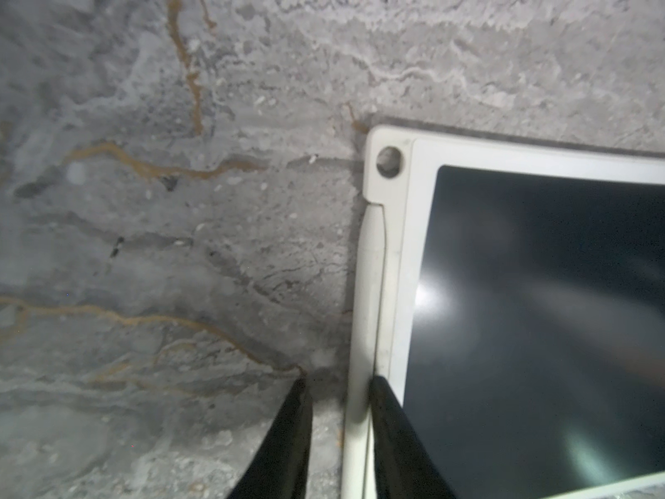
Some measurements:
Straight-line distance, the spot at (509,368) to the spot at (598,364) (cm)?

4.2

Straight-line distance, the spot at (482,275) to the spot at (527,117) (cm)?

4.7

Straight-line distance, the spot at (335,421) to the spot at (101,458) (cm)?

6.8

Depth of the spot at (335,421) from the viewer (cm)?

9.6

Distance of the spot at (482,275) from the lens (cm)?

8.6

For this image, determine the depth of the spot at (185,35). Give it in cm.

6.3

